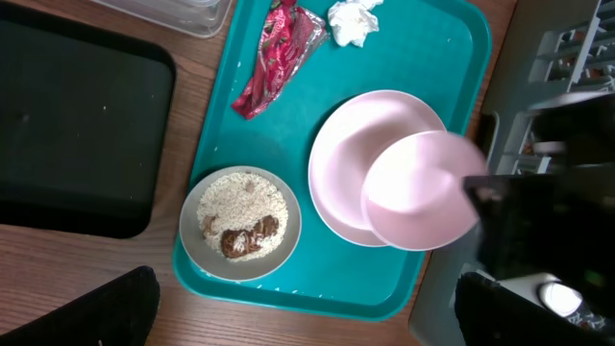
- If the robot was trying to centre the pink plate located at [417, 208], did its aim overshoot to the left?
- yes
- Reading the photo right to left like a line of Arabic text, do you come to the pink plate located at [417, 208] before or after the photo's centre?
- before
